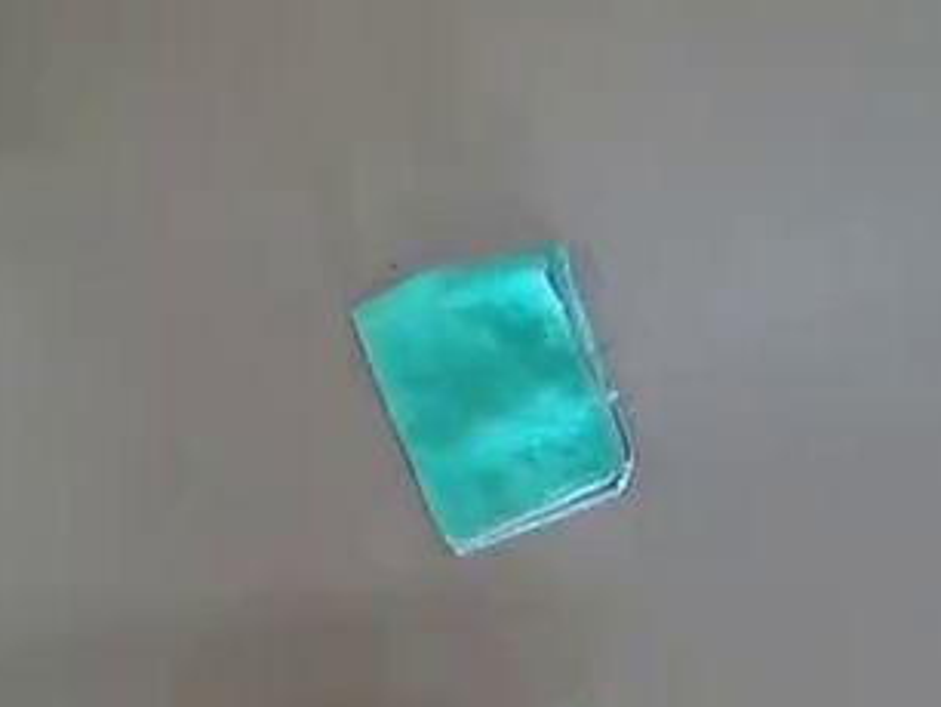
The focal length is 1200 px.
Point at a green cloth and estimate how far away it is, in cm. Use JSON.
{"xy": [481, 348], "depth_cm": 63.6}
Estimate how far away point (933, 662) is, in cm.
65.1
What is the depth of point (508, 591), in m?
0.66
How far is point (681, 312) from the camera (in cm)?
64.6
